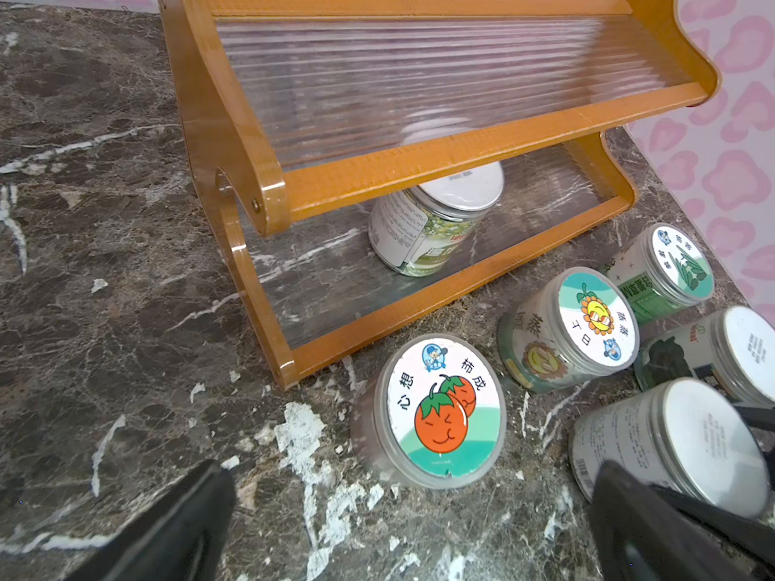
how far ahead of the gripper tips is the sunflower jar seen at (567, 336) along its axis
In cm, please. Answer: Around 17.1cm to go.
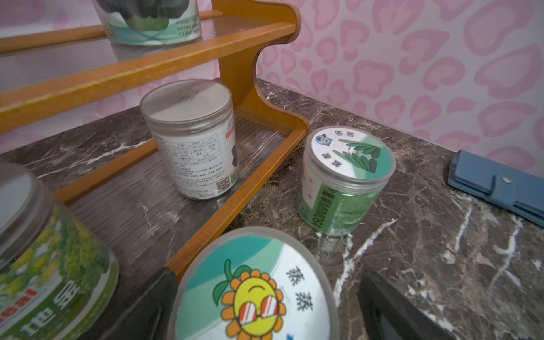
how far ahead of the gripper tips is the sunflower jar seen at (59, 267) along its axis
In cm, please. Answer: Around 1.5cm to go.
